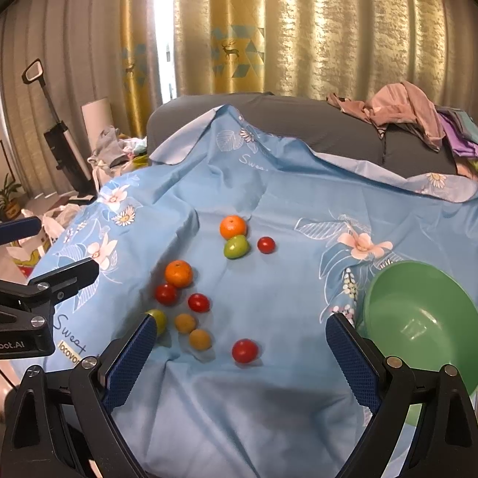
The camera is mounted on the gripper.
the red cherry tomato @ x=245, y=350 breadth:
1.2 inches
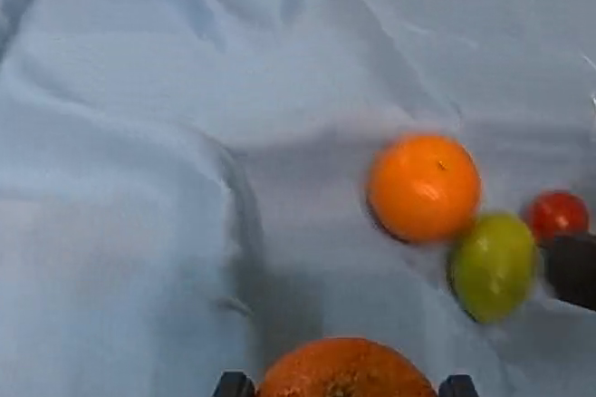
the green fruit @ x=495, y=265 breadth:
1.6 inches
